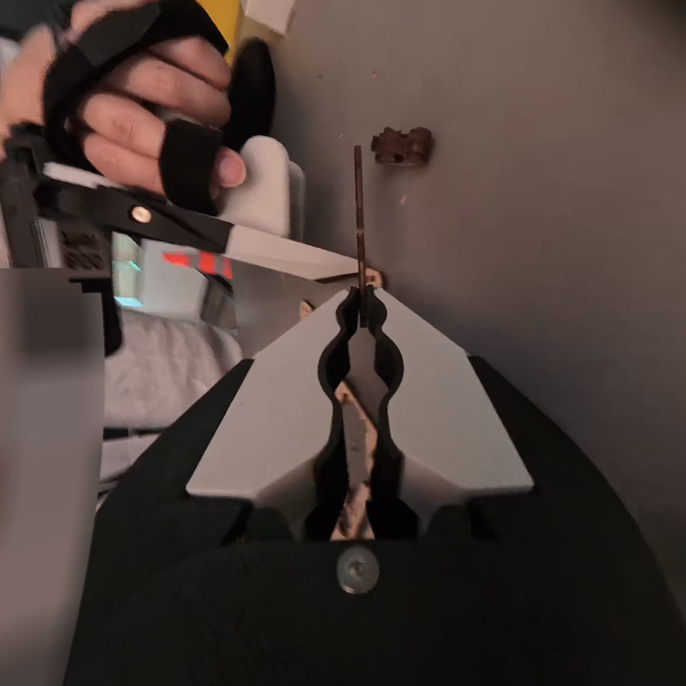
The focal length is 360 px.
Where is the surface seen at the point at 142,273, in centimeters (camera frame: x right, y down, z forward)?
(-177.2, -64.1, 329.2)

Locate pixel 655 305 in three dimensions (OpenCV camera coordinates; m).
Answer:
(0.074, -0.009, 0.080)

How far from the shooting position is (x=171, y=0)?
15.6 cm

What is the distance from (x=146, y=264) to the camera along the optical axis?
324.8 centimetres

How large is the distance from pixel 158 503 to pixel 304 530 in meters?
0.173

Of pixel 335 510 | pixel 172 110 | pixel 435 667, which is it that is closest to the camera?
pixel 435 667

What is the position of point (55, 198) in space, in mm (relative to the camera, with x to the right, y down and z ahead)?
(-133, -68, 172)

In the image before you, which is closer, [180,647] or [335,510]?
[180,647]

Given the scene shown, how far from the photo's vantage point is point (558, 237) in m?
0.099

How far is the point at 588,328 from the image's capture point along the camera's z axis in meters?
0.093

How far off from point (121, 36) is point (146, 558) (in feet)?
0.650

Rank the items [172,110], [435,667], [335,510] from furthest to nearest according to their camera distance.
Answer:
[335,510], [172,110], [435,667]

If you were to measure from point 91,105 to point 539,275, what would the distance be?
0.202 metres

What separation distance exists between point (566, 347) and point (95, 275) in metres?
0.237

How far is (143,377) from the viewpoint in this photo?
15.67 inches

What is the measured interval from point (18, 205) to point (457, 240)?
214mm

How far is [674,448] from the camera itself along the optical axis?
78mm

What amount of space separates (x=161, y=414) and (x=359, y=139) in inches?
13.34

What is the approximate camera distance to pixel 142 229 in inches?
6.12

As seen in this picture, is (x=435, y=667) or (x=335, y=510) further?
(x=335, y=510)

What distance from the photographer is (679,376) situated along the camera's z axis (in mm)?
77

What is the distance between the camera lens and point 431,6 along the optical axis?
0.139m
